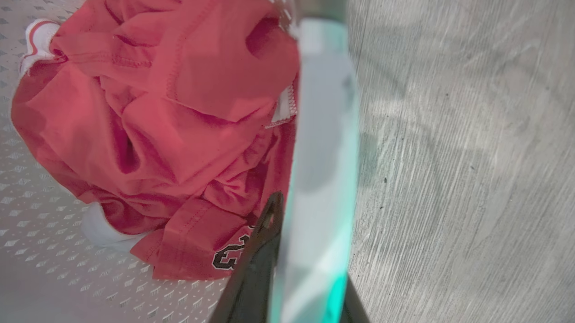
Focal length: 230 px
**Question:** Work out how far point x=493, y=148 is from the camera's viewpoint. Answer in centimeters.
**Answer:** 17.0cm

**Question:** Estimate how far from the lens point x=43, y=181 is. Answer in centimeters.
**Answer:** 19.8cm

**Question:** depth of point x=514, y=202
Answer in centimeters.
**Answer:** 17.4cm

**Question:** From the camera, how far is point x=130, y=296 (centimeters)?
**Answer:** 18.8cm

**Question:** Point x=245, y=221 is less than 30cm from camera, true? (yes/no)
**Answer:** yes

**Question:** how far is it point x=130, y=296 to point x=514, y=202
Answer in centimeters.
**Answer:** 32.6cm

